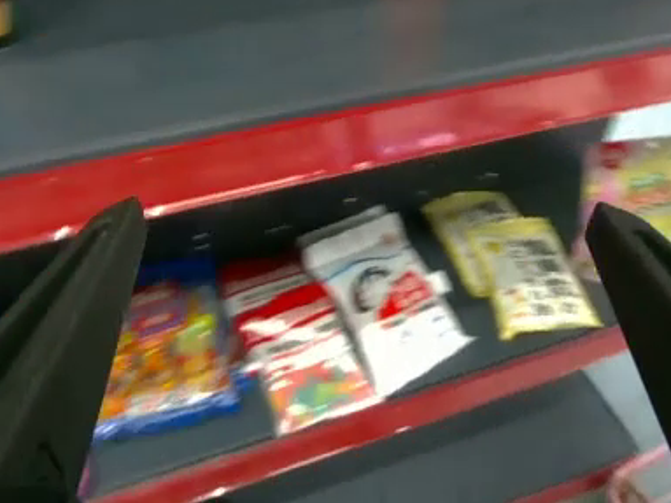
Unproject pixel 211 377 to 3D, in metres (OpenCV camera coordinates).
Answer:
(-0.143, 0.146, 0.653)

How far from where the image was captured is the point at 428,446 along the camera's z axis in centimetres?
101.6

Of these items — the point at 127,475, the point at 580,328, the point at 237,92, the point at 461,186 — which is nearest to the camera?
the point at 237,92

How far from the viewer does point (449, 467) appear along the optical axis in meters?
0.995

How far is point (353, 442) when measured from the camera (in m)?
0.671

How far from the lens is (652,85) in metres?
0.413

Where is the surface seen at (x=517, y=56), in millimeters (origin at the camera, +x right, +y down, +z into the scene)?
(126, -134, 393)

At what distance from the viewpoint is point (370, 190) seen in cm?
83.9

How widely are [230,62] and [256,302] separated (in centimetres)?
39.1

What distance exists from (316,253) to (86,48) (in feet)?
1.261

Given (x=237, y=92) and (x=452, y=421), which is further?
(x=452, y=421)

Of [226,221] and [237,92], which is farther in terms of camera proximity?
[226,221]

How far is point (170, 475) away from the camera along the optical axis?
2.004ft

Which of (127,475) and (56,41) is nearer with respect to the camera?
(56,41)

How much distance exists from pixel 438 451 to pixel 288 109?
81.6 centimetres

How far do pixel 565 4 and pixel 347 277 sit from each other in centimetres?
39.7

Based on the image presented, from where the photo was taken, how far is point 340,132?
36.1 cm

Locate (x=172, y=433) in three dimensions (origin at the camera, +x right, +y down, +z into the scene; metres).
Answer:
(-0.182, 0.204, 0.632)

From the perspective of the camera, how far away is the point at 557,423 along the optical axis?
1042 millimetres

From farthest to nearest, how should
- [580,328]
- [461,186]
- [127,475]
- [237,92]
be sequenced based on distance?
[461,186] → [580,328] → [127,475] → [237,92]

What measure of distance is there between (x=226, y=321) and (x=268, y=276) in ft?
0.304

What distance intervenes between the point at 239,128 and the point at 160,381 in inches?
15.69

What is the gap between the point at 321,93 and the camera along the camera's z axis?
1.211ft
